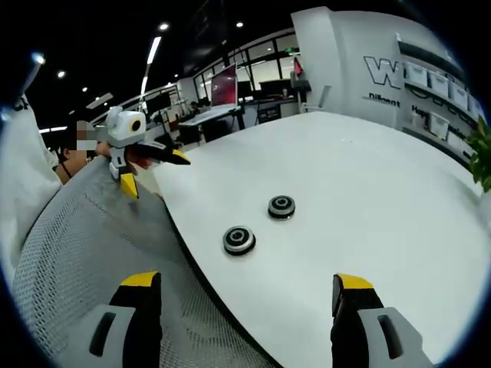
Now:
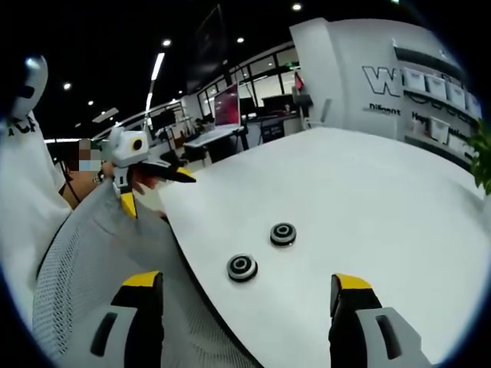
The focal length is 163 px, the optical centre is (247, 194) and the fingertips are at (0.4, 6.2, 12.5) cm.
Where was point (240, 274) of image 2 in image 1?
[237, 247]
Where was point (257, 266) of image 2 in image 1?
[255, 239]
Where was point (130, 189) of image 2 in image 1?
[129, 170]
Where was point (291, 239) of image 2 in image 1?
[289, 212]
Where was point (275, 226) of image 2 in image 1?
[273, 198]
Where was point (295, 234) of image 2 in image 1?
[294, 208]
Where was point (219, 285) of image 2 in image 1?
[215, 259]
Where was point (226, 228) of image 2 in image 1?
[222, 201]
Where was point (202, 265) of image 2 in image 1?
[196, 238]
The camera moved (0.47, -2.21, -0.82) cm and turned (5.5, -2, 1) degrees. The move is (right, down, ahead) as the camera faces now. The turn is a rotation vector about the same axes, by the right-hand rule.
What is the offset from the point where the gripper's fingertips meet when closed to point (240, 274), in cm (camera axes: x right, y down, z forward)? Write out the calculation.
In image 1: (237, 247)
Lens distortion: small
Corrected for the turn = (237, 247) rotated by (-5.5, 2, -1) degrees = (244, 265)
Shift in y = 265 - 274 = -9 px, too small to triangulate
Estimated depth ≈ 20.2 cm
Right of the camera ≈ -0.9 cm
Down from the camera ≈ 10.9 cm
Offset = (right, down, depth) - fingertips = (-0.9, 10.9, 20.2) - (0.4, 6.2, 12.5) = (-1.3, 4.7, 7.7) cm
If I closed now, would that point be between the fingertips? no
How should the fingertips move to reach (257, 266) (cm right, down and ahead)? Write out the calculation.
In image 1: (255, 239)
Lens distortion: too large to triangulate
Estimated depth ≈ 21.5 cm
Right of the camera ≈ 1.4 cm
Down from the camera ≈ 10.2 cm
Offset = (right, down, depth) - fingertips = (1.4, 10.2, 21.5) - (0.4, 6.2, 12.5) = (1.0, 4.0, 9.0) cm
If I closed now, would that point be between the fingertips? no
